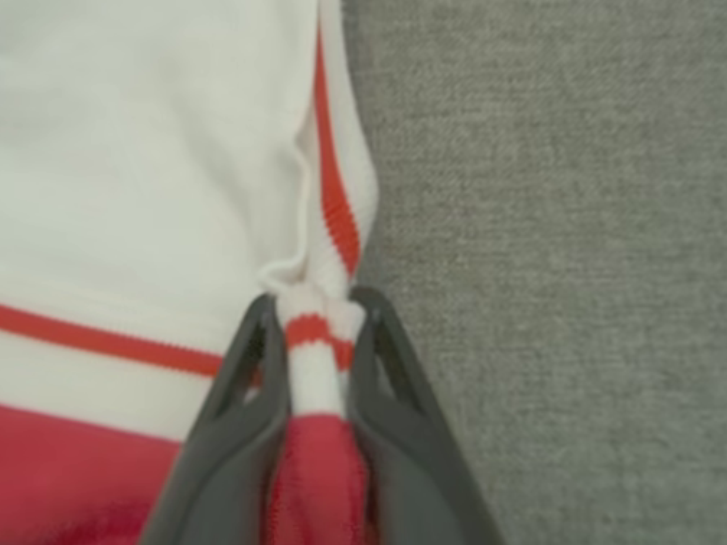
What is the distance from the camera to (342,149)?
10.8cm

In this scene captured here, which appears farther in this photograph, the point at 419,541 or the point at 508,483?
the point at 508,483

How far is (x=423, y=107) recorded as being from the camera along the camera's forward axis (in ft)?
0.391

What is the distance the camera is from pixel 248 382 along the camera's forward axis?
0.086 metres

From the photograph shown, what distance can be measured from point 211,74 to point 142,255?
3.3 cm

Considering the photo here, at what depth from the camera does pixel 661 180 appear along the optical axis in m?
0.114

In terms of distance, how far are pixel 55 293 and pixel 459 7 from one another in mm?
84

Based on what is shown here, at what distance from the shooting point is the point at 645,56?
0.396 feet

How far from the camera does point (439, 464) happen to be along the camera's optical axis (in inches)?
2.86

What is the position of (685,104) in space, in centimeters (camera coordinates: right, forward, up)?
(5.1, 11.8, 2.7)

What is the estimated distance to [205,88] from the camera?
0.115m

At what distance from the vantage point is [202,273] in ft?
0.349

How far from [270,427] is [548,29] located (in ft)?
0.279

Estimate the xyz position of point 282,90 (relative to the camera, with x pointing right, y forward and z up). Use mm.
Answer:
(-13, 112, 29)

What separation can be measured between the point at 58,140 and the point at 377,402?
0.072 meters

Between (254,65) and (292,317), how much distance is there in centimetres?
4.7

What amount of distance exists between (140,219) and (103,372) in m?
0.024

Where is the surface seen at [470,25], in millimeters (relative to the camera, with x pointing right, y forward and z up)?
(18, 124, 43)

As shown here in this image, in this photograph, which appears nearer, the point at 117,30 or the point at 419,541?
the point at 419,541

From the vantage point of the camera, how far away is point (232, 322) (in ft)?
0.341

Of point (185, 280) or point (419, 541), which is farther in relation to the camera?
point (185, 280)
